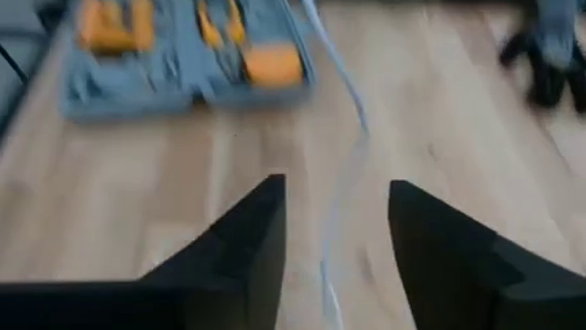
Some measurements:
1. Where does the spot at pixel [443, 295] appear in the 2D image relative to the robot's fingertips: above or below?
The spot at pixel [443, 295] appears below the robot's fingertips in the 2D image.
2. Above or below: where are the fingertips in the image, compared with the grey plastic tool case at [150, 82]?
The fingertips appear below the grey plastic tool case at [150, 82] in the image.
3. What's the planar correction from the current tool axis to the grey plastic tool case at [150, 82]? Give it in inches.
To center the grey plastic tool case at [150, 82] on the tool axis, the gripper moves 6.3 inches to the left and 2.1 inches down.
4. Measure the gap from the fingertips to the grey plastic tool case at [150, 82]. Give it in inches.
The grey plastic tool case at [150, 82] sits 13.7 inches from the gripper's fingertips.
